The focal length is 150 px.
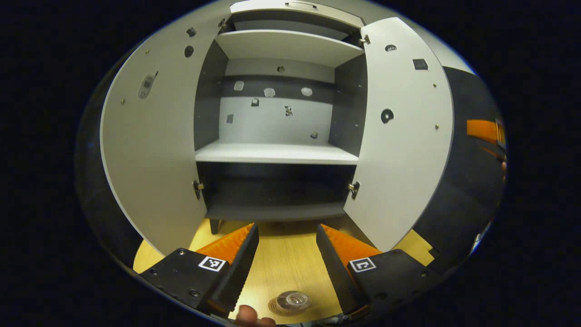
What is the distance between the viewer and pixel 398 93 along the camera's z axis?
0.691ft

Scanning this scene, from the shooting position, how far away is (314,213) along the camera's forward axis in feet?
1.241

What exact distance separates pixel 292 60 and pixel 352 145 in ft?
1.576

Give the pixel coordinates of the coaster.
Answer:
[278, 309]

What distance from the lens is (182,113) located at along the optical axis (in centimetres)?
21.3

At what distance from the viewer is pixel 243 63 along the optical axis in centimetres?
44.8

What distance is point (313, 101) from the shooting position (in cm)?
55.1

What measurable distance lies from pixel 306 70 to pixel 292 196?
582 millimetres

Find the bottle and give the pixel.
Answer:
[293, 300]

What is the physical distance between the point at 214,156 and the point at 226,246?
0.270 metres

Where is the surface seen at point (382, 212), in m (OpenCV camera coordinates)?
(0.201, 0.116, 0.255)

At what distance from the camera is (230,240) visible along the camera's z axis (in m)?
0.103

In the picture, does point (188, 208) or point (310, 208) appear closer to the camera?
point (188, 208)

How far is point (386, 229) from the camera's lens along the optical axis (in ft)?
0.756

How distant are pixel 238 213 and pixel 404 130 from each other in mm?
450

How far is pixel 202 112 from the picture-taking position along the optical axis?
343mm

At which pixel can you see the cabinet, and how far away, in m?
[277, 154], 0.362 m

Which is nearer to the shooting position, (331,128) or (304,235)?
(304,235)

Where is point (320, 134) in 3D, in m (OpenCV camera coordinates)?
(0.131, -0.157, 0.609)

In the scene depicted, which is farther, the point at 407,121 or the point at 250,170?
the point at 250,170
